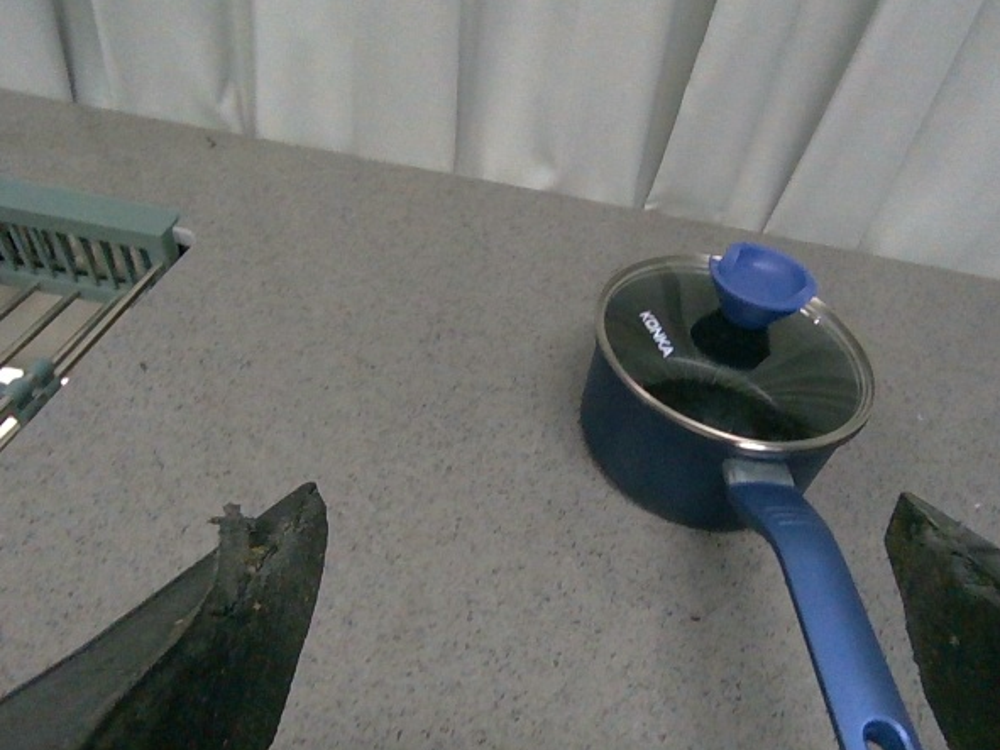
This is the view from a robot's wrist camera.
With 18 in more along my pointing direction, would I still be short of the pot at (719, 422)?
nope
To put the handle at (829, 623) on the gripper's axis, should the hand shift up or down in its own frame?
The gripper should go down.
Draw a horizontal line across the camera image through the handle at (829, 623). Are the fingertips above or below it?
In the camera image, the fingertips are above the handle at (829, 623).
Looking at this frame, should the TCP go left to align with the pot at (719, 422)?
nope
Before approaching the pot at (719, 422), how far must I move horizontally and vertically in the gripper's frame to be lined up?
Move 8.2 cm right and 12.1 cm down.
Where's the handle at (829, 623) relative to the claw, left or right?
Right, as far as I can tell.
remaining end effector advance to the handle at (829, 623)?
9.7 cm along the approach axis.
